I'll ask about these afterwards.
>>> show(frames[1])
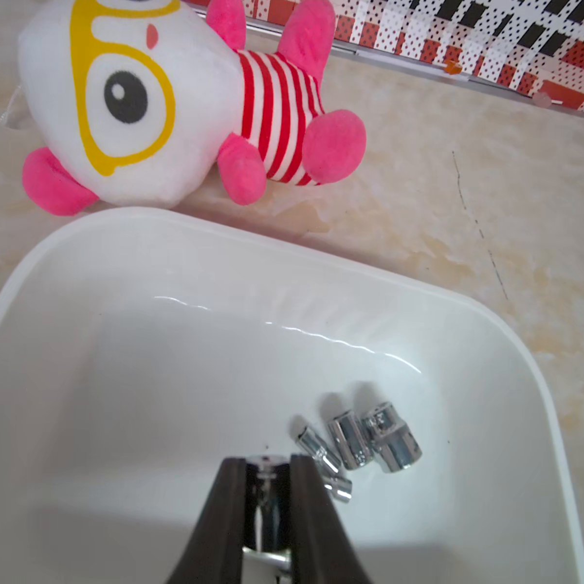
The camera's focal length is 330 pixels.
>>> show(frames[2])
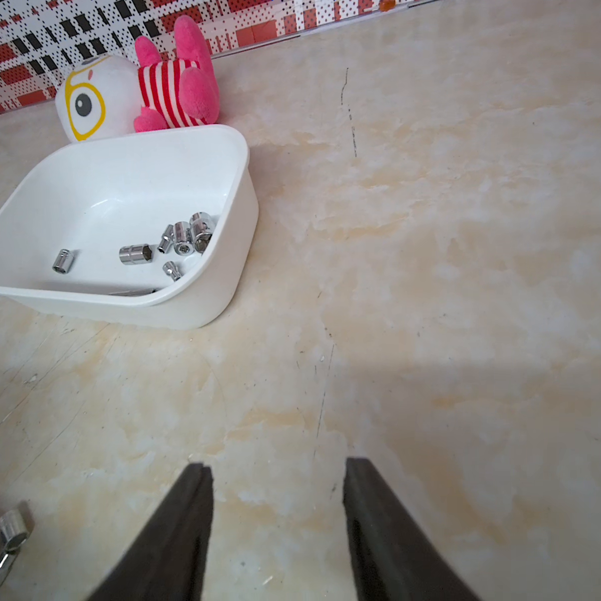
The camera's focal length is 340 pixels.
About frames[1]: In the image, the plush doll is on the left.
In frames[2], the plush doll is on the left.
